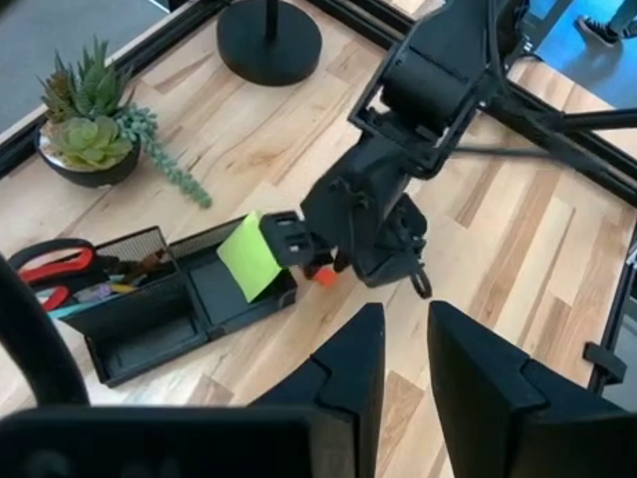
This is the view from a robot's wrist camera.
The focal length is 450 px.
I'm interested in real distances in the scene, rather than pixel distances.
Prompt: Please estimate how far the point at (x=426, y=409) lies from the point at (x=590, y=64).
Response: 2341 mm

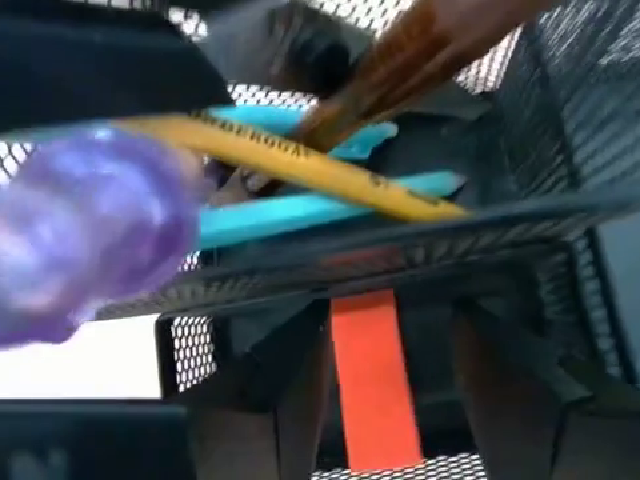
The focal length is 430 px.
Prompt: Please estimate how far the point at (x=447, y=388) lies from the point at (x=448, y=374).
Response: 4 mm

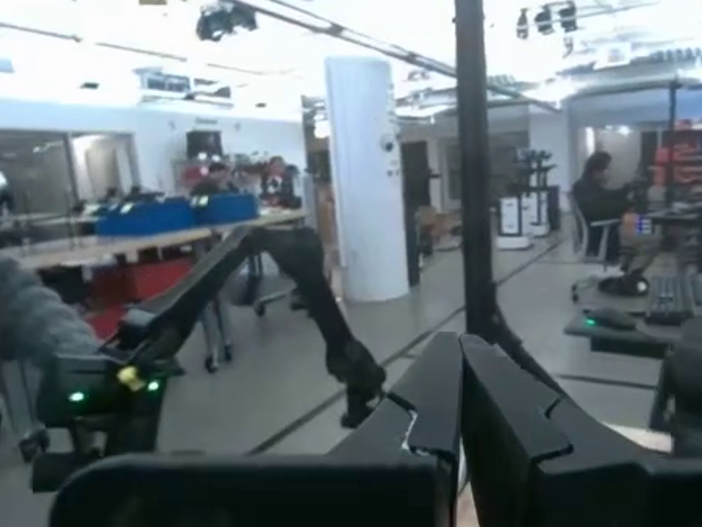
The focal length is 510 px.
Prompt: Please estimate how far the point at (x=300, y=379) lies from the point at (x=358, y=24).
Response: 2996 mm

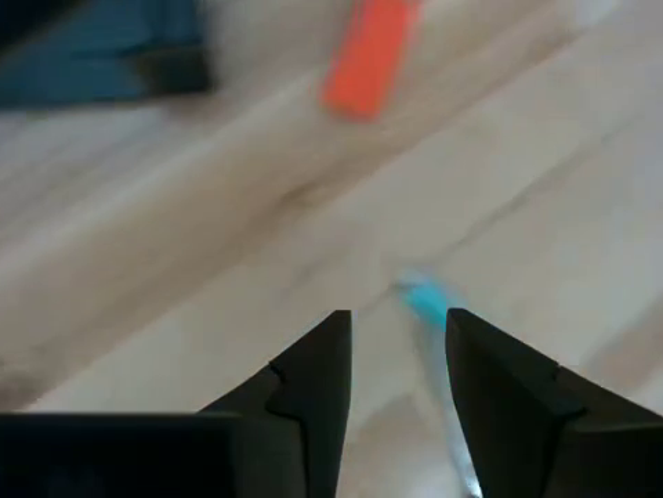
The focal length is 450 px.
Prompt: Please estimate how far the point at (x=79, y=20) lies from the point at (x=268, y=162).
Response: 70 mm

